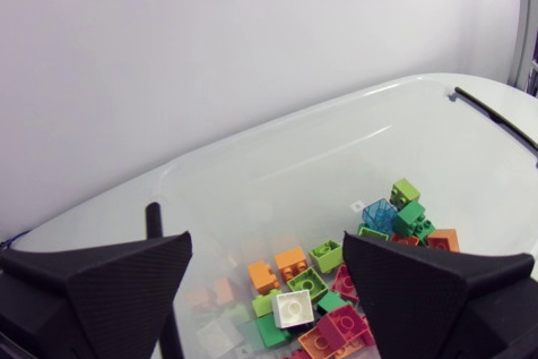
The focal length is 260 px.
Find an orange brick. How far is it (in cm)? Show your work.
Location: (291, 261)
Opposite edges: (279, 269), (305, 255)
Span in the image = √((305 - 279)² + (269 - 255)²) = 30 px
True span ≈ 3.1 cm
Depth = focal length × true span / span in the image = 260 × 3.1 / 30 = 26.9 cm
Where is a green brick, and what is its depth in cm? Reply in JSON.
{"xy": [326, 254], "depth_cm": 26.3}
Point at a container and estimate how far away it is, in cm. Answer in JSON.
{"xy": [268, 191], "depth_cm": 21.6}
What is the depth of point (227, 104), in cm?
47.7
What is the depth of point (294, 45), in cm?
45.1
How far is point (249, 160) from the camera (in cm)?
19.5
